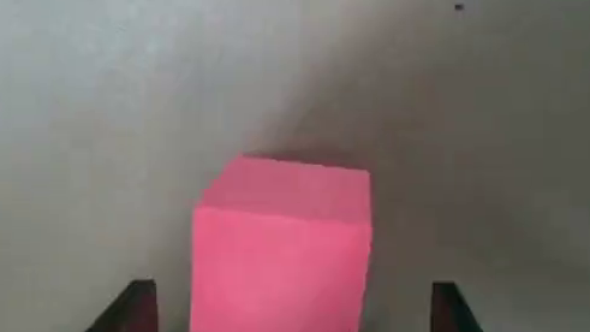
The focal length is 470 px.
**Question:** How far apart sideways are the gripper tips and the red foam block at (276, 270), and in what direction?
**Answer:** left by 0.6 cm

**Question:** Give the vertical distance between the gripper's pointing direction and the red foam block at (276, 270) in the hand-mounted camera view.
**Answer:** up by 1.0 cm

